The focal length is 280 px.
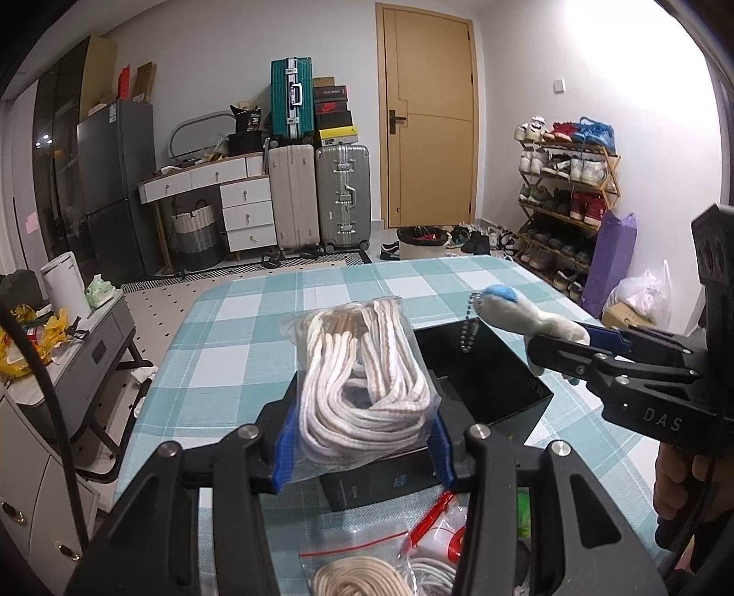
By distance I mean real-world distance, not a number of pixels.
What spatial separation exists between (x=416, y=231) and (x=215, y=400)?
51.24 inches

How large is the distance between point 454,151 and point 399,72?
87.4 centimetres

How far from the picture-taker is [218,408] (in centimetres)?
25.5

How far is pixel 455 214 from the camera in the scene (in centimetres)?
249.8

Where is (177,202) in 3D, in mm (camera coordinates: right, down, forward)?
(-1521, -825, 1802)

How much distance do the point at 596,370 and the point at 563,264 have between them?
1777 millimetres

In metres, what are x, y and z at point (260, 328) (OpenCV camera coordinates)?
(-0.150, 0.035, 0.385)

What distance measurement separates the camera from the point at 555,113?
121.1 cm

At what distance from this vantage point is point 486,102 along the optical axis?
1.889 m

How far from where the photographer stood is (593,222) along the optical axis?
1.038 meters

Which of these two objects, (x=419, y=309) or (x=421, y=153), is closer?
(x=419, y=309)

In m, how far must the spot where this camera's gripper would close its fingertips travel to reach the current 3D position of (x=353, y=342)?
0.023

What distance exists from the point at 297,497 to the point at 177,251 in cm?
217.2

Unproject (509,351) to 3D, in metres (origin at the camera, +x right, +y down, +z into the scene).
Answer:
(0.125, 0.041, 0.219)

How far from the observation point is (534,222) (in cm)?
159.5

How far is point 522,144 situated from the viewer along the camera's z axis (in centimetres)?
142.3

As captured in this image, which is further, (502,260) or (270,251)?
(270,251)

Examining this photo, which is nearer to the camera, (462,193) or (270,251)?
(270,251)

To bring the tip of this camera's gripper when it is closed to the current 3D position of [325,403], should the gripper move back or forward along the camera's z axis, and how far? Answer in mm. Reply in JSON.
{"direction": "back", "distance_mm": 38}

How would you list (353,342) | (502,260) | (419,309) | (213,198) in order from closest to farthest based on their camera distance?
(353,342) → (419,309) → (502,260) → (213,198)

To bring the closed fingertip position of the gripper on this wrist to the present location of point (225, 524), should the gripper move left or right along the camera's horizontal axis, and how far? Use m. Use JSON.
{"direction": "left", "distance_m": 0.029}

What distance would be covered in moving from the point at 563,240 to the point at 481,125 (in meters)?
1.462

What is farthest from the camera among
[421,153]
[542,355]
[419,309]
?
[421,153]

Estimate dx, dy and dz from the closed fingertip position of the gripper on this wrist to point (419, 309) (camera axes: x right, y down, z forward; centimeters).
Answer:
(8.2, -2.7, 29.4)

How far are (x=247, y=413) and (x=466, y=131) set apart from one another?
2.686m

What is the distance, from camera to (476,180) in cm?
233.0

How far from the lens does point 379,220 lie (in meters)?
2.387
